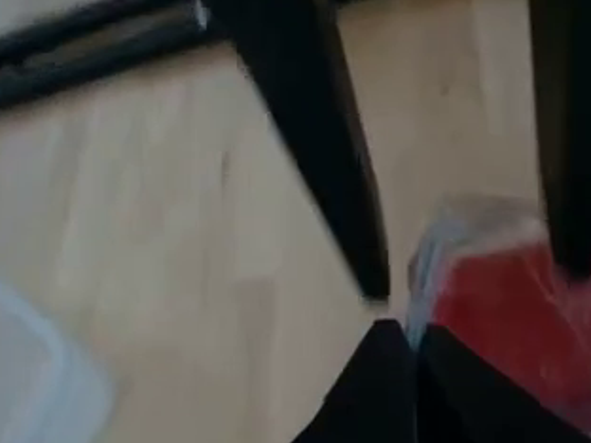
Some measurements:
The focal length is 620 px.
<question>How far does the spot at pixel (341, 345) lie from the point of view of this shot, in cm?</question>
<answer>32.4 cm.</answer>
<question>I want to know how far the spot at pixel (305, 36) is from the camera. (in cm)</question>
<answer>9.9 cm.</answer>
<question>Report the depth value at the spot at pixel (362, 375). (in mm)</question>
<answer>82 mm.</answer>
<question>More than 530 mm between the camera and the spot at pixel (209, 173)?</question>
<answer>No.</answer>
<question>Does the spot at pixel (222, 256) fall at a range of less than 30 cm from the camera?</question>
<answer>No.</answer>
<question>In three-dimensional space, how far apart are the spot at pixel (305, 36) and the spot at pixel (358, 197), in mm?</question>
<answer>28 mm.</answer>
